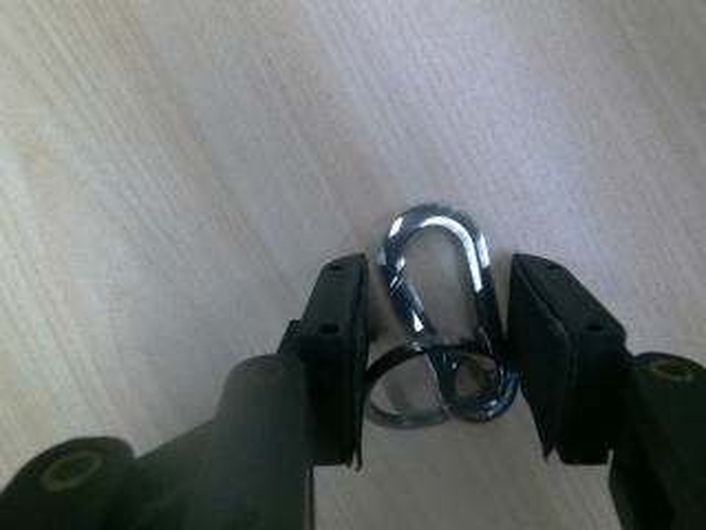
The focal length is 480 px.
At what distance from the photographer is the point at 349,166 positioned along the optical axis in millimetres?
108

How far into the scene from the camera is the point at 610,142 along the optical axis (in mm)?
102

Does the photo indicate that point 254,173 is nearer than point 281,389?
No

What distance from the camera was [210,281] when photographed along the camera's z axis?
0.114 m

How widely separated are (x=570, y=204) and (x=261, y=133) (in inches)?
2.80

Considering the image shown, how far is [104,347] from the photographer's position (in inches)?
4.66

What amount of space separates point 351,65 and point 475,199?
40mm

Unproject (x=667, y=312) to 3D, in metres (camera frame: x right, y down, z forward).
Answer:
(0.073, 0.011, 0.104)

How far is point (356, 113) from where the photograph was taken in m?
0.107

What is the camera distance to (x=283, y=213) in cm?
11.1

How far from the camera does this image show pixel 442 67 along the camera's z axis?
0.104m

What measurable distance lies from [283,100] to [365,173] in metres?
0.024

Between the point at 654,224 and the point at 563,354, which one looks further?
the point at 654,224

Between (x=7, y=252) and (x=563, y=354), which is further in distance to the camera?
(x=7, y=252)

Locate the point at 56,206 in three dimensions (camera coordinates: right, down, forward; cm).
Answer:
(-6.8, -1.3, 11.6)

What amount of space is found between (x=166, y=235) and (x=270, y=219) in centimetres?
2.4

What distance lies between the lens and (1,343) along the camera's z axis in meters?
0.121

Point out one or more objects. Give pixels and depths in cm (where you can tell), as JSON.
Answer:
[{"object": "shiny metal carabiner", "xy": [440, 277], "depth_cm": 10.9}, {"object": "key ring", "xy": [420, 387]}]
